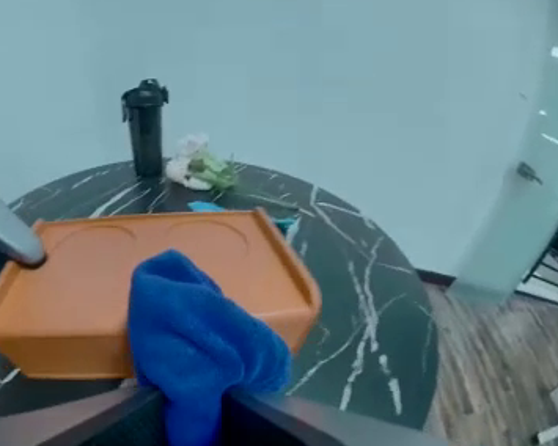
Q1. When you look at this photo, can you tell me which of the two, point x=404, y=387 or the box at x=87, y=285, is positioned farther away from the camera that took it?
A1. point x=404, y=387

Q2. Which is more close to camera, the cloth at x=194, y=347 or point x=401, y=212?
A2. the cloth at x=194, y=347

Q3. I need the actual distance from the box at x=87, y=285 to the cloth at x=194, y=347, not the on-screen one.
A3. 11.2 centimetres

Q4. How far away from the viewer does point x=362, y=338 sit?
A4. 24.6 centimetres

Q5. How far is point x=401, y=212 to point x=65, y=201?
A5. 156.0 centimetres

